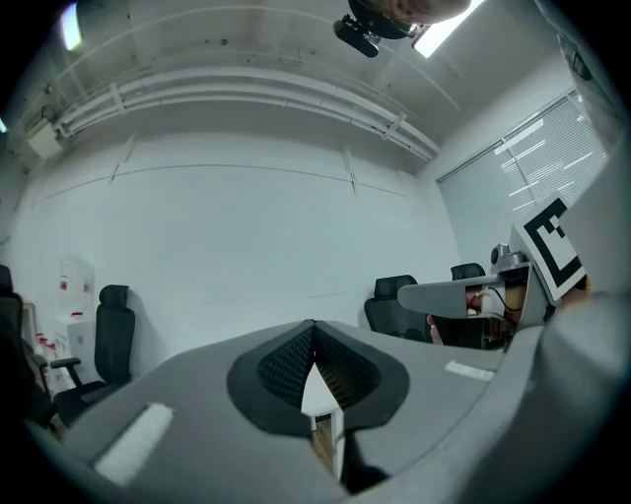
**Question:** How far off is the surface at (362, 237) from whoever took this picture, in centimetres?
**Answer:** About 134.1 centimetres.

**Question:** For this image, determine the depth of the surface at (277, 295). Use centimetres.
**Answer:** Approximately 97.1 centimetres.

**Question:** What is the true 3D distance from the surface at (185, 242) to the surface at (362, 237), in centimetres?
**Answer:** About 143.1 centimetres apart.

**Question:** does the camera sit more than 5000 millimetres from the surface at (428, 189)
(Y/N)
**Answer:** N

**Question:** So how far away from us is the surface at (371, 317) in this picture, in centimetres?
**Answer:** It's about 102.4 centimetres away.

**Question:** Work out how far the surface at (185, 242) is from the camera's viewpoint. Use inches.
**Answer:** The camera is 33.4 inches from the surface at (185, 242).

